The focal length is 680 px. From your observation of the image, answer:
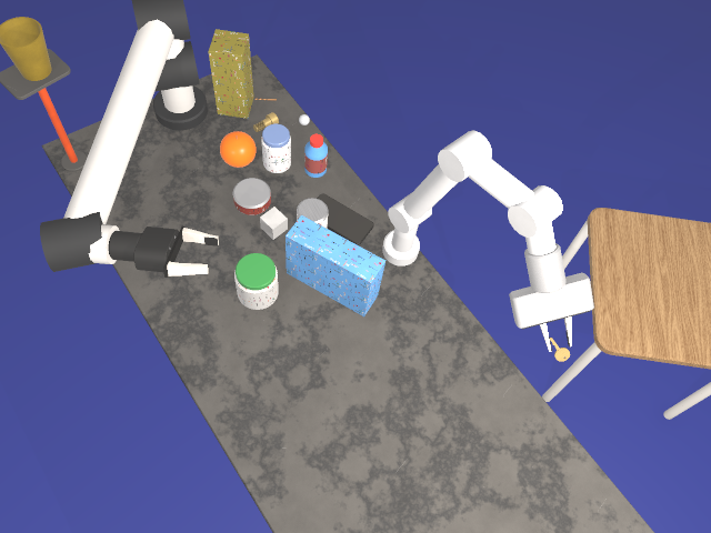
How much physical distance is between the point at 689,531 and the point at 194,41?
2.433 metres

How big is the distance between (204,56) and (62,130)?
1.329 meters

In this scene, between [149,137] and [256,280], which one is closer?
[256,280]

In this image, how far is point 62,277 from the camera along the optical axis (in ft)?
7.138

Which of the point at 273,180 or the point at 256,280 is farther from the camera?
the point at 273,180

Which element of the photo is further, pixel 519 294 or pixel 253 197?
pixel 253 197

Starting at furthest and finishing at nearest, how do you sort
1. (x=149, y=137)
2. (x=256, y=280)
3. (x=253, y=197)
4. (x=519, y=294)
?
(x=149, y=137) > (x=253, y=197) > (x=256, y=280) > (x=519, y=294)

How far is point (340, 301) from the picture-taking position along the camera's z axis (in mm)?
1442

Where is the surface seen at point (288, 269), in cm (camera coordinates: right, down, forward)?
(-14.4, 0.6, 145.6)

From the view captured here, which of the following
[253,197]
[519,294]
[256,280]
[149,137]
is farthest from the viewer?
[149,137]

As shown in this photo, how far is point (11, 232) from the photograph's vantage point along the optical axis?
2.240m

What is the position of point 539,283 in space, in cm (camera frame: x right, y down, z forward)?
(31.4, 2.9, 115.9)

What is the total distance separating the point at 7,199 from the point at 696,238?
2.167 metres

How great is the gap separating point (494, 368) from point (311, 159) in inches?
24.26

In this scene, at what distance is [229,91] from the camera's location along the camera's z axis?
1.604 meters

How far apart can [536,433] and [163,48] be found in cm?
110.4

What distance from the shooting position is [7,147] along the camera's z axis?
240.6 cm

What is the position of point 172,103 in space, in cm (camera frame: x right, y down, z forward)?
(-43.1, -38.4, 159.9)

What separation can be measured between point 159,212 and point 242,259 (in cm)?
28.7

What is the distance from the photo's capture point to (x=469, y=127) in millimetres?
2611

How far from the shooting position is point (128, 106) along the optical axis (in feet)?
4.469

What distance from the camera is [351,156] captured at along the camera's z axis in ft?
8.204

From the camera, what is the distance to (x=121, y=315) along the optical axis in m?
2.125
